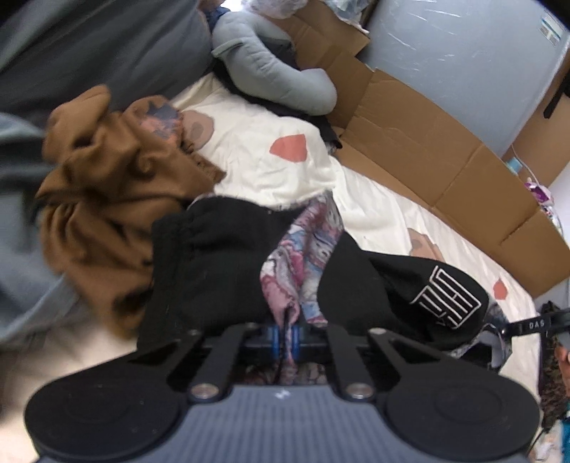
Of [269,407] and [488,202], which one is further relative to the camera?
[488,202]

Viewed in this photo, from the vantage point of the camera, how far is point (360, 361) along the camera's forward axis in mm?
72

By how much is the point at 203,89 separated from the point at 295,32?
0.293 metres

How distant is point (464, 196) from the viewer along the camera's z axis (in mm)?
512

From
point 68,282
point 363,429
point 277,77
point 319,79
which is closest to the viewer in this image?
point 363,429

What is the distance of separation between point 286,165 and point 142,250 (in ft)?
0.830

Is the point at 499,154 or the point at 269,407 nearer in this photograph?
the point at 269,407

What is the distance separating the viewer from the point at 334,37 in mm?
438

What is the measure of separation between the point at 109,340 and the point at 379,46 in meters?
0.719

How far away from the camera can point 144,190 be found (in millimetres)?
221

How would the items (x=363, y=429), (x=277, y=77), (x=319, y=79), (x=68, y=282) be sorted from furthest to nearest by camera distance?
(x=319, y=79), (x=277, y=77), (x=68, y=282), (x=363, y=429)

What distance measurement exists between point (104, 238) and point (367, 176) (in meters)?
0.522

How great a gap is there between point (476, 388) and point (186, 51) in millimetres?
487

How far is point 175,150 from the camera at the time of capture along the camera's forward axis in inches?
9.28

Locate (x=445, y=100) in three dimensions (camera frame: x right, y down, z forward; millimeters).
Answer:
(365, -341, 436)

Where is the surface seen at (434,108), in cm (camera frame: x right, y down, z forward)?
(33.0, -31.6, 44.4)

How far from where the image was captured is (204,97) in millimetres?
396

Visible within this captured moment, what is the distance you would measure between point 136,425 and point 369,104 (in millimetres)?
662

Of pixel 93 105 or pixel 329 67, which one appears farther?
pixel 329 67

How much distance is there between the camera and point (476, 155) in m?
0.442

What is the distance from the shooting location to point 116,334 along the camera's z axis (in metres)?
0.195

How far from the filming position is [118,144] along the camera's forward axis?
18.4 centimetres

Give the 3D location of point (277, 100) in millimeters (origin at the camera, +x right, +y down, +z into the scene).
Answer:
(-9, -268, 412)
